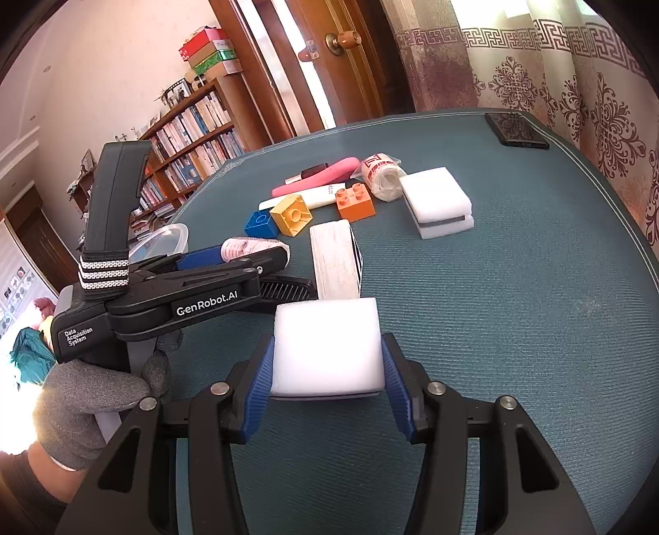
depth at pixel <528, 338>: 103 millimetres
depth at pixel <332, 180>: 265 millimetres
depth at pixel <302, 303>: 123 millimetres
